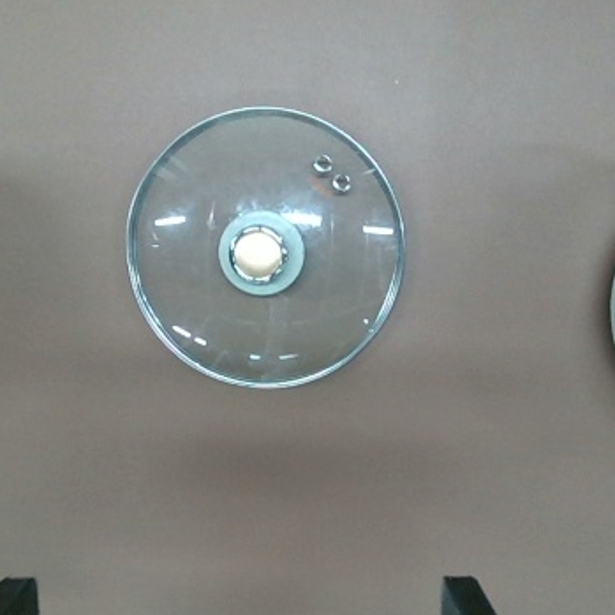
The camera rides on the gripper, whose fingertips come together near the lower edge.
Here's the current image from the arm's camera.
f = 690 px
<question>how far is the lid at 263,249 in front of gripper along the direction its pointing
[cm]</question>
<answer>approx. 42.2 cm</answer>
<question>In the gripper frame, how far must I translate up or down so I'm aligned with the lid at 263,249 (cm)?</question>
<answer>up 9.6 cm</answer>
